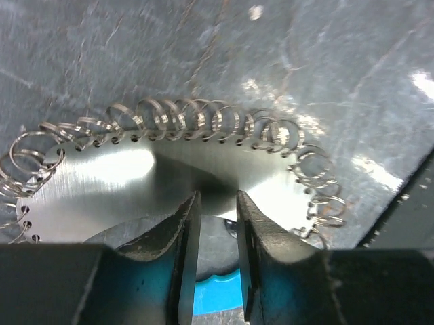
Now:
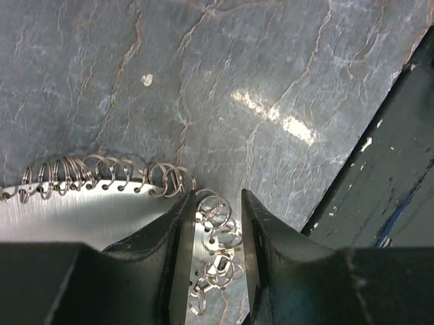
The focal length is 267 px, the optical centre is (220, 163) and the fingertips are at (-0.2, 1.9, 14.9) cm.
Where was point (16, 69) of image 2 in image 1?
out of view
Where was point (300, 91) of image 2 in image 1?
[414, 43]
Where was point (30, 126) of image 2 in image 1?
[121, 55]
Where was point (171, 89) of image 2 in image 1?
[279, 25]
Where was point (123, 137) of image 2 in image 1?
[221, 78]
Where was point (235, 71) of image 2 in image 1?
[350, 12]
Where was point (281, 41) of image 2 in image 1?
out of view
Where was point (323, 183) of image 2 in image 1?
[420, 150]
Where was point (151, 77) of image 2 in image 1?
[261, 9]
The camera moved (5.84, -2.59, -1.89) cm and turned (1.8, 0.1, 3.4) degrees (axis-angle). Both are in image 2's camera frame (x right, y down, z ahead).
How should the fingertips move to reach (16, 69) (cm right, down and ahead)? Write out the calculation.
Match in image 1: out of view, so can't triangulate
Depth by eye ≈ 14.8 cm
Right of the camera ≈ -11.5 cm
Down from the camera ≈ -5.3 cm
Offset = (right, down, depth) - fingertips = (-11.5, -5.3, 14.8) - (-0.2, 1.9, 14.9) = (-11.3, -7.2, -0.1) cm
Is that point where the fingertips would close? no
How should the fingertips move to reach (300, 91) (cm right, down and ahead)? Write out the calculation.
Match in image 1: (414, 43)
Lens distortion: small
With the camera's turn undone = (414, 43) rotated by (-1.8, -0.1, -3.4) degrees = (403, 42)
Shift in x = 403 - 300 = 103 px
Pixels from centre = 403 - 220 = 183 px
Depth = (focal length × move right - pixels from centre × move ahead) / shift = (267 × 5.84 - 183 × (-1.89)) / 103 = (1559.28 - (-345.87)) / 103 = 1905.15 / 103 = 18.5 cm
Right of the camera = (x - centre x) × depth / focal length = (300 - 220) × 18.5 / 267 = 5.5 cm
Down from the camera = (y - centre y) × depth / focal length = (91 - 163) × 18.5 / 267 = -5.0 cm
Offset = (right, down, depth) - fingertips = (5.5, -5.0, 18.5) - (-0.2, 1.9, 14.9) = (5.7, -6.9, 3.6) cm
Is that point where the fingertips would close? no
